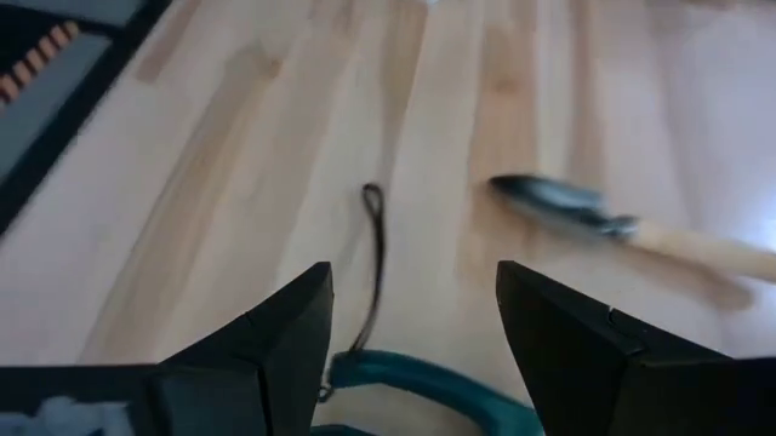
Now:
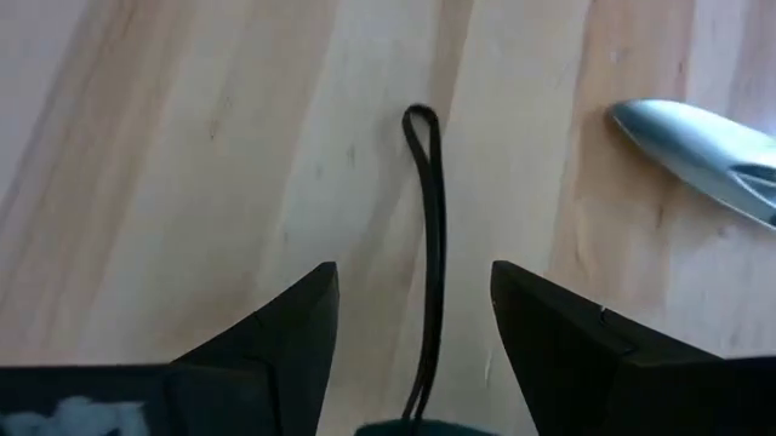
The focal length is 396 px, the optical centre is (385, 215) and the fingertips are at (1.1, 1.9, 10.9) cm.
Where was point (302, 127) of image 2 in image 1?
[301, 198]
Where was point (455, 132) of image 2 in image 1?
[394, 198]
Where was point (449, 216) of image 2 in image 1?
[390, 248]
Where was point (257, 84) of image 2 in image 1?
[276, 175]
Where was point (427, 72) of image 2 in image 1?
[376, 165]
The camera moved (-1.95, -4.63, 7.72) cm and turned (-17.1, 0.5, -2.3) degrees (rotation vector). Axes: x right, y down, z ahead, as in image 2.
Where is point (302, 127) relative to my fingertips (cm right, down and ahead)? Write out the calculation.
Match in image 1: (301, 198)
Lens distortion: small
Without the rotation = (301, 198) rotated by (17.1, -0.5, 2.3) degrees = (295, 70)
Shift in y = 70 - 127 = -57 px
Pixels from centre = 70 - 215 = -145 px
Depth = (focal length × move down - pixels from centre × move ahead) / shift = (396 × (-4.63) - (-145) × 7.72) / (-57) = (-1833.48 - (-1119.4)) / (-57) = -714.08 / (-57) = 12.5 cm
Right of the camera = (x - centre x) × depth / focal length = (302 - 385) × 12.5 / 396 = -2.6 cm
Down from the camera = (y - centre y) × depth / focal length = (127 - 215) × 12.5 / 396 = -2.8 cm
Offset = (right, down, depth) - fingertips = (-2.6, -2.8, 12.5) - (1.1, 1.9, 10.9) = (-3.7, -4.7, 1.6) cm
Would the fingertips close on that exact spot? no
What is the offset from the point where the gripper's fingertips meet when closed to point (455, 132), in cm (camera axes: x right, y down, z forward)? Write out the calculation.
Match in image 1: (394, 198)
Lens distortion: small
Without the rotation = (394, 198) rotated by (17.1, -0.5, 2.3) degrees = (394, 75)
Shift in x = 394 - 455 = -61 px
Pixels from centre = 394 - 385 = 9 px
Depth = (focal length × move right - pixels from centre × move ahead) / shift = (396 × (-1.95) - 9 × 7.72) / (-61) = (-772.2 - 69.48) / (-61) = -841.68 / (-61) = 13.8 cm
Right of the camera = (x - centre x) × depth / focal length = (455 - 385) × 13.8 / 396 = 2.4 cm
Down from the camera = (y - centre y) × depth / focal length = (132 - 215) × 13.8 / 396 = -2.9 cm
Offset = (right, down, depth) - fingertips = (2.4, -2.9, 13.8) - (1.1, 1.9, 10.9) = (1.3, -4.8, 2.9) cm
Would the fingertips close on that exact spot? no
